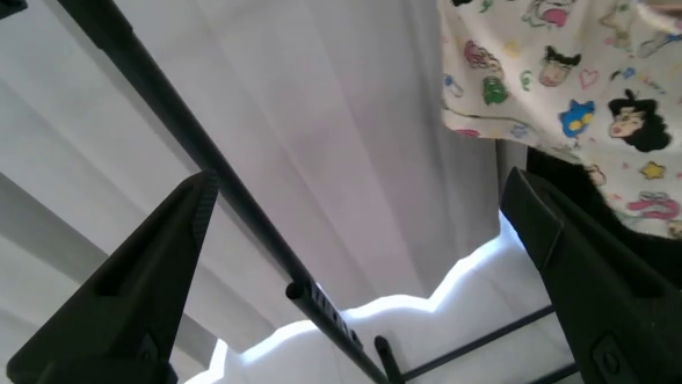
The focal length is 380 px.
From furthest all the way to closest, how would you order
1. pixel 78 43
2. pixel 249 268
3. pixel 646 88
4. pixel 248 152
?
pixel 249 268 > pixel 248 152 > pixel 78 43 > pixel 646 88

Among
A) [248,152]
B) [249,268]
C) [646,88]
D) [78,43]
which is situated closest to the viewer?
[646,88]

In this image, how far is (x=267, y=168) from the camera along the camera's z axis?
0.721m

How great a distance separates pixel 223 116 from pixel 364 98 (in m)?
0.245

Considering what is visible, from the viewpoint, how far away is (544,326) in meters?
1.008

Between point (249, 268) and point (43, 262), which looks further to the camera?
point (249, 268)

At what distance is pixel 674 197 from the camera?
0.402m

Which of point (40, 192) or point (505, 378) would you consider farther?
point (505, 378)

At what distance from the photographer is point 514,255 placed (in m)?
1.116

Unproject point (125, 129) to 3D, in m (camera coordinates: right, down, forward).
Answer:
(-0.351, -0.103, 0.602)

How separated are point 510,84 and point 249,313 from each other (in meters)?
0.895

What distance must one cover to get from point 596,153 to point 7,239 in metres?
0.924

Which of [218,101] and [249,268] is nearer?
[218,101]

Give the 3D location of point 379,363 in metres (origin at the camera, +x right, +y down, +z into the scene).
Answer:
(0.109, 0.479, 1.053)

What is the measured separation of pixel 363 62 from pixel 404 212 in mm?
365

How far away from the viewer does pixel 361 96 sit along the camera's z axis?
65.7cm

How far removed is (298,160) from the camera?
719mm

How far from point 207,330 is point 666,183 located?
1.063 m

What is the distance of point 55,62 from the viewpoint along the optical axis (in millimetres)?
506

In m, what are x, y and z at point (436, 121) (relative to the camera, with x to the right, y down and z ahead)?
(0.185, -0.137, 0.731)

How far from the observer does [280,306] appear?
107.3cm

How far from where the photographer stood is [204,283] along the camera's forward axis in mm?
913

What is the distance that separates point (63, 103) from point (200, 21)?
24.0cm
